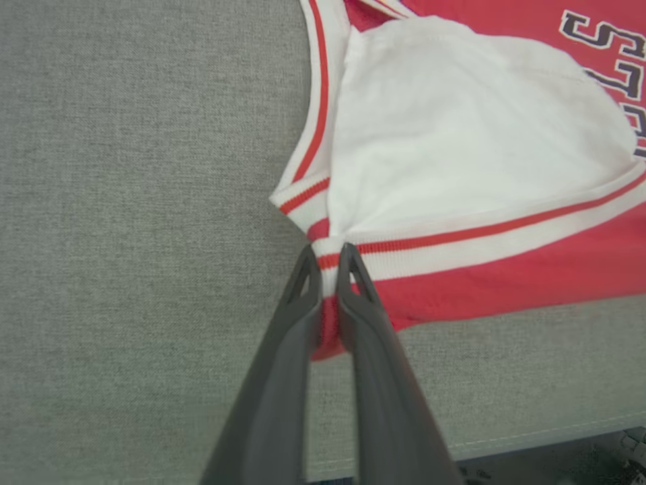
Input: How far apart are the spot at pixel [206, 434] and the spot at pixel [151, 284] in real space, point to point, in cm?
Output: 6.8 cm.
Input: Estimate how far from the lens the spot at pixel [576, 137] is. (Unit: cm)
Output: 16.2 cm.
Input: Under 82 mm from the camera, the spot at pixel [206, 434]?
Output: No.
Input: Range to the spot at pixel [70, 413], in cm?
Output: 13.2 cm.
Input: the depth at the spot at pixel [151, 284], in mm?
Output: 138 mm.
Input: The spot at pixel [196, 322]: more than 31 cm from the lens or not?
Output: No.
